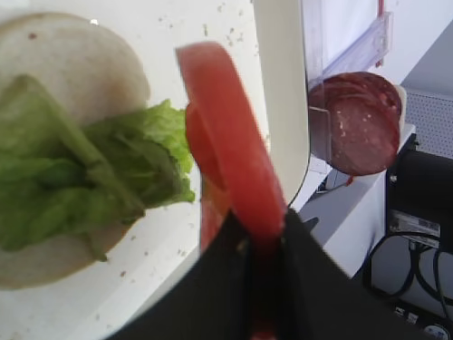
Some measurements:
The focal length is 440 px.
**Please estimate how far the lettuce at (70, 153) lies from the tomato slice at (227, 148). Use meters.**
0.062 meters

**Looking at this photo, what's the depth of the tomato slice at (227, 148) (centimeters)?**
9.5 centimeters

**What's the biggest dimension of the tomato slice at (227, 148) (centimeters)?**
5.0 centimeters

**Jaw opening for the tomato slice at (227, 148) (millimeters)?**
11 millimeters

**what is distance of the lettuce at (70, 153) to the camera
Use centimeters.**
13.2 centimeters

